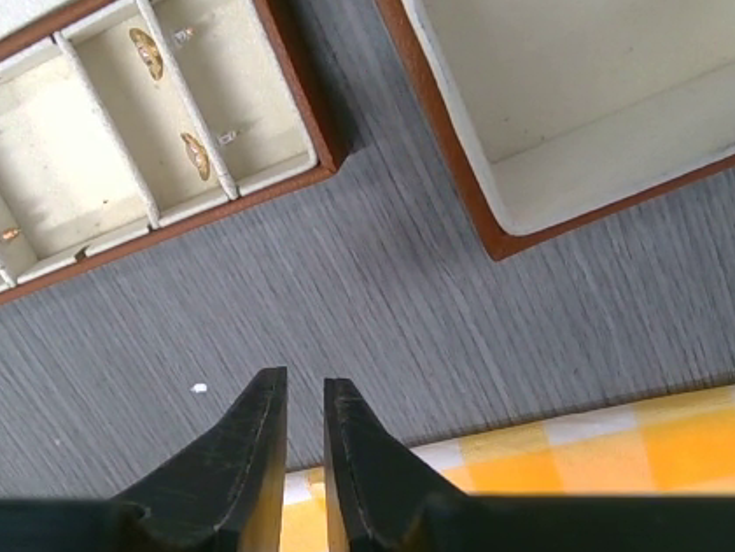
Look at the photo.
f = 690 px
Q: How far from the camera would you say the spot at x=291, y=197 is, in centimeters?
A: Around 19.9 centimeters
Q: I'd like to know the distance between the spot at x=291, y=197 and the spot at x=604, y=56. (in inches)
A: Around 3.5 inches
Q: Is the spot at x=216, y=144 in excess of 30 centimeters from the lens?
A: Nope
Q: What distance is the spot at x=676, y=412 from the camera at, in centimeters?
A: Around 20.6 centimeters
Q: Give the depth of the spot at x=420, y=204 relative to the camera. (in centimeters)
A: Around 19.6 centimeters
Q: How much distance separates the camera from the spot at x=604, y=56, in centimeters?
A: Around 17.3 centimeters
